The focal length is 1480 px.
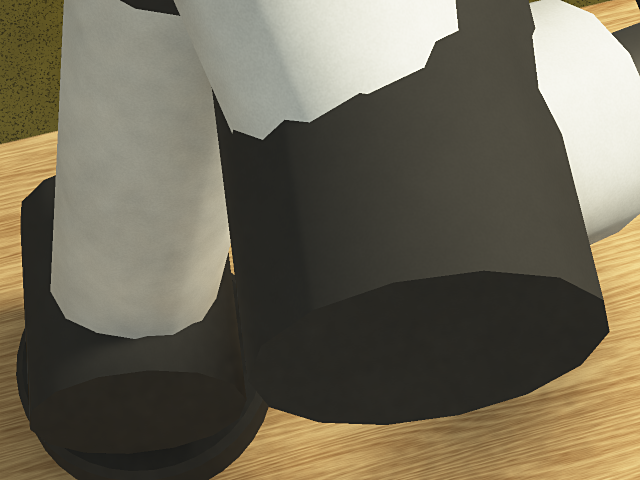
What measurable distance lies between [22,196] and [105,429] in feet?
0.68

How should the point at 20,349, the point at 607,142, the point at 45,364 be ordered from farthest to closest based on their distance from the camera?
the point at 20,349 → the point at 45,364 → the point at 607,142

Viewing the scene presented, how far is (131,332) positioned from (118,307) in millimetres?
23

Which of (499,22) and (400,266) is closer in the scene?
(400,266)

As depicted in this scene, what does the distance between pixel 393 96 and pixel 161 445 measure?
39.3cm

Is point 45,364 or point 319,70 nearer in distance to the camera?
point 319,70

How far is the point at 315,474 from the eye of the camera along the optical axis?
0.80m

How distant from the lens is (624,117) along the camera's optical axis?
442 millimetres

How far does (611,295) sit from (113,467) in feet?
0.98

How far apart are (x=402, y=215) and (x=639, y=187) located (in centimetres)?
10.3

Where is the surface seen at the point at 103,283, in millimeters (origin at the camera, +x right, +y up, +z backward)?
(-93, -19, -637)

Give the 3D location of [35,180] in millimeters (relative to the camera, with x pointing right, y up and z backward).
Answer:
(-170, 36, -885)

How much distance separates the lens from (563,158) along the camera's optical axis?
1.392 ft

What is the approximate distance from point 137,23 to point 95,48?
0.102 feet

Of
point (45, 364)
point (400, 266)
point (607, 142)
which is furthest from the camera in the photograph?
point (45, 364)

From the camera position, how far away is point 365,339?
40.7 centimetres

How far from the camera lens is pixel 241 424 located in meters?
0.78

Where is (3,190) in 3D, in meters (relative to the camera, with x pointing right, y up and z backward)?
(-0.189, 0.030, -0.882)

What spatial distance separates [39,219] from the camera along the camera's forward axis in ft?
2.38

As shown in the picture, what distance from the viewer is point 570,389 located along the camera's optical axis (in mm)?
818

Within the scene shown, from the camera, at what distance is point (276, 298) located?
400 millimetres

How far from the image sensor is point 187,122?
1.725ft

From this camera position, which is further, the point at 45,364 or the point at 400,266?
the point at 45,364
